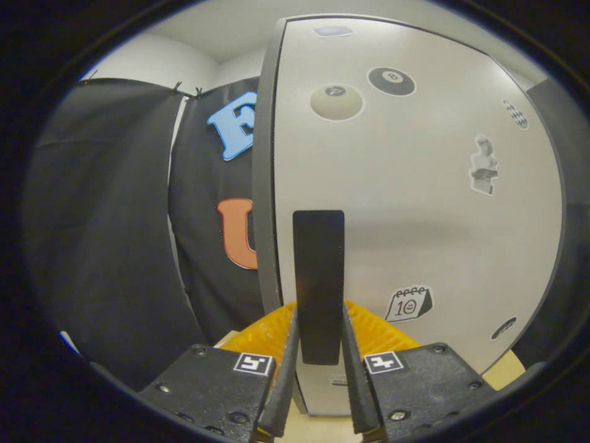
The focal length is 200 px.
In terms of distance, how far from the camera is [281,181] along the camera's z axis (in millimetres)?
152

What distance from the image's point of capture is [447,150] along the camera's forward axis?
0.119 m

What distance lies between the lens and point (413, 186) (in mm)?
129

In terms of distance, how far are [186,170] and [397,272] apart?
0.975 m

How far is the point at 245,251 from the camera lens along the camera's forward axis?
759 mm

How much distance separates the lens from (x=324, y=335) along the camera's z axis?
11.7cm

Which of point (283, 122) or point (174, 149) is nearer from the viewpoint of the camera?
point (283, 122)

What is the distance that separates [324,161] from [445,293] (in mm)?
161

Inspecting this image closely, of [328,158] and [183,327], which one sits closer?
[328,158]

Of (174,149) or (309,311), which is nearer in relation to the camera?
(309,311)

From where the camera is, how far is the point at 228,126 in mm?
788

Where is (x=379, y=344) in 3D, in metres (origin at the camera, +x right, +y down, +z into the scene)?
(0.037, 0.064, 0.070)

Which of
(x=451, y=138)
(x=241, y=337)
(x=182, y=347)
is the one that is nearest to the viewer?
(x=241, y=337)

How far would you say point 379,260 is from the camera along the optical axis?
0.132 m

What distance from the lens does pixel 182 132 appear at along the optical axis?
85.2 centimetres

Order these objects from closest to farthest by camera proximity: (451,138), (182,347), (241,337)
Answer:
(241,337), (451,138), (182,347)

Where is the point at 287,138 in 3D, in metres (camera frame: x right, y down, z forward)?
(-0.007, -0.075, 0.148)

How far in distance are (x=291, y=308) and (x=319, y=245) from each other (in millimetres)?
54

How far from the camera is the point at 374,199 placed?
13.1 centimetres

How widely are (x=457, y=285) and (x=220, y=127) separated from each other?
100.3 centimetres

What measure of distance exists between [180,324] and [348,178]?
1071mm

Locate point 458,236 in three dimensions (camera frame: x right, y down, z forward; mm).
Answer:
(129, 13, 122)

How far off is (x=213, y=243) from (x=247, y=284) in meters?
0.237
